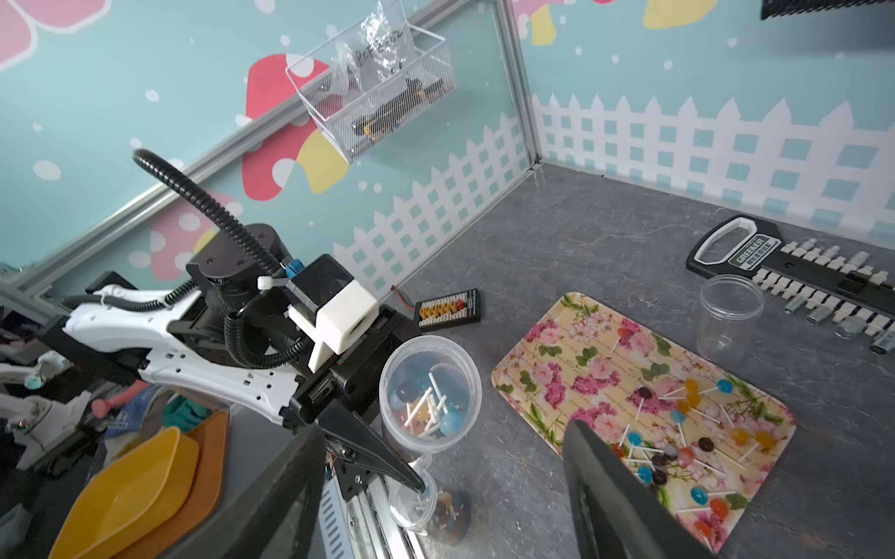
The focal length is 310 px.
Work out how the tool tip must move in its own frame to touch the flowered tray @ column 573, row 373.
right 7.8 inches, then down 9.9 inches, then forward 11.7 inches
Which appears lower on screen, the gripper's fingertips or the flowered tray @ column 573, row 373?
the gripper's fingertips
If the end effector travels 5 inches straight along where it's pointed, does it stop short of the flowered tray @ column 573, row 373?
yes
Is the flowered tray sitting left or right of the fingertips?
right
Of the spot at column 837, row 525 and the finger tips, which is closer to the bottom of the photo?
the spot at column 837, row 525
